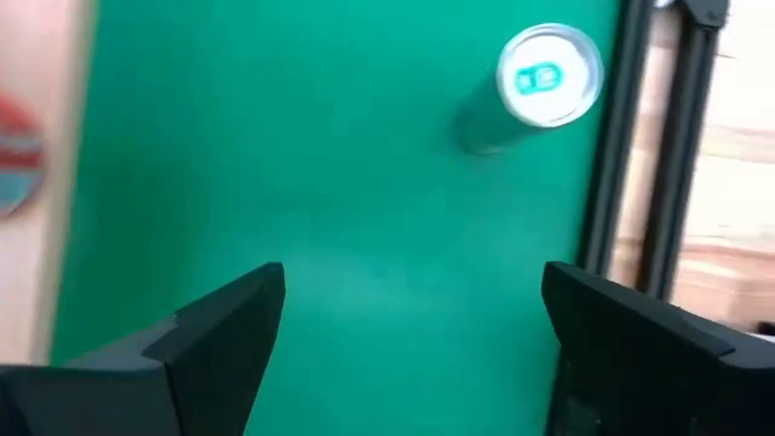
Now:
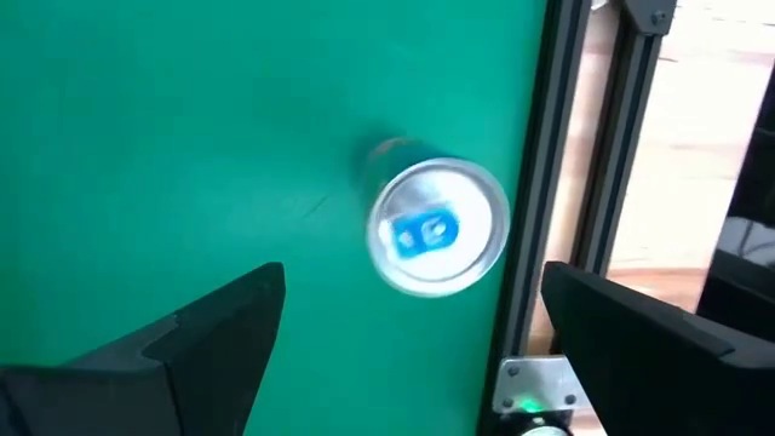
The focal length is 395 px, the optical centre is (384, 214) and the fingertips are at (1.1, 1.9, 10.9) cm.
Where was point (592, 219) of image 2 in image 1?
[664, 192]
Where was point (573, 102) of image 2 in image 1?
[643, 84]
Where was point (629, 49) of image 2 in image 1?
[690, 42]
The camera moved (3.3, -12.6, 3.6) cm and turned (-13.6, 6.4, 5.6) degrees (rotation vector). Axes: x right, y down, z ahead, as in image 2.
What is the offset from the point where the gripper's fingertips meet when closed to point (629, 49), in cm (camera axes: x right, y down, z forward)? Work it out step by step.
Same point in image 1: (690, 42)
Lens distortion: small
Without the rotation = (690, 42) rotated by (13.6, -6.4, -5.6) degrees = (640, -96)
Parallax in y = -96 - 49 = -145 px
Pixels from centre = -96 - 214 = -310 px
Depth = (focal length * move down - pixels from centre * move ahead) / parallax = (395 * (-12.6) - (-310) * 3.6) / (-145) = (-4977 - (-1116)) / (-145) = -3861 / (-145) = 26.6 cm
Right of the camera: about 16.7 cm
Down from the camera: about -11.3 cm
From the fingertips = (right, down, depth) - fingertips = (16.7, -11.3, 26.6) - (1.1, 1.9, 10.9) = (15.6, -13.2, 15.7) cm
Between the fingers? no
